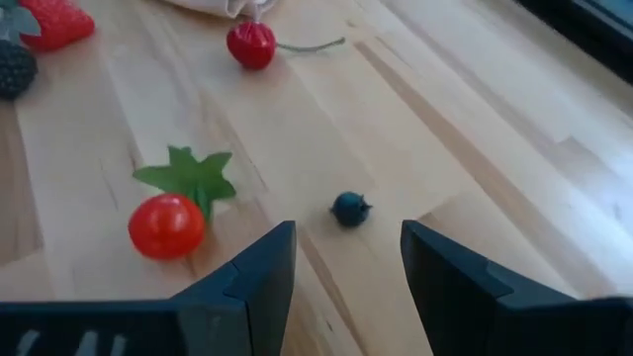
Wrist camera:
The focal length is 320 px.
How far away from the viewer does the green leaf sit?
About 138 mm from the camera.

What gripper opening do I need for the tiny dark berry?
Best guess: 16 mm.

The cherry and the tiny dark berry: which is further from the camera?
The more distant is the cherry.

